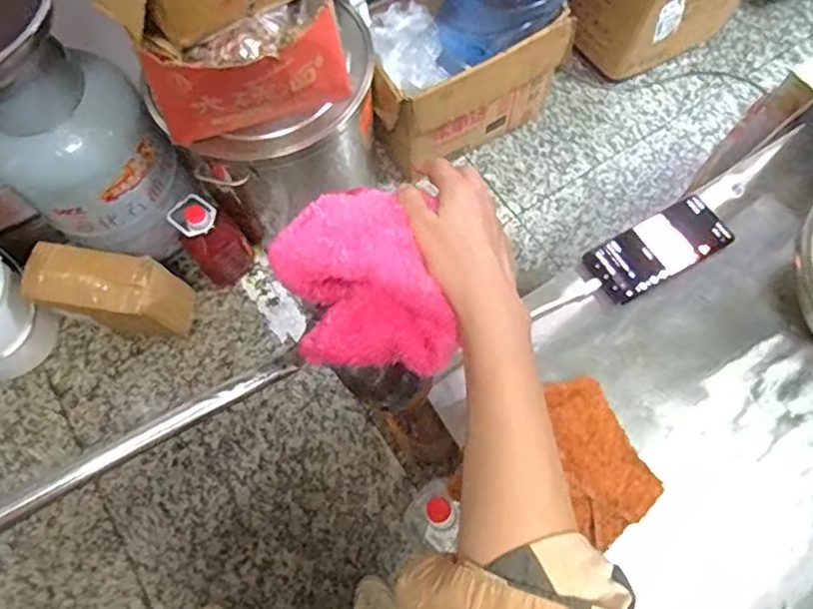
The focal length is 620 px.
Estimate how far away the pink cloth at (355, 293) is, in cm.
41.8
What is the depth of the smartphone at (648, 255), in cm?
70.4
